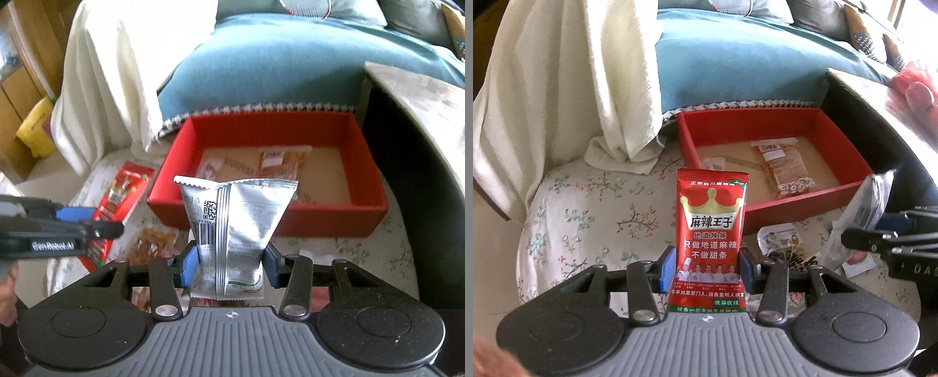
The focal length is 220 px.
[INFO] depth of the red packet located at (x=711, y=231) (cm): 15.0
[INFO] farthest of the spot at (x=554, y=81) and the spot at (x=817, y=281): spot at (x=554, y=81)
[INFO] camera range to the spot at (x=663, y=267) (cm): 10.6
[INFO] the spot at (x=697, y=192) distance from viewpoint (cm): 15.9
[INFO] range the spot at (x=817, y=281) to the red packet located at (x=711, y=231) (cm): 8.7
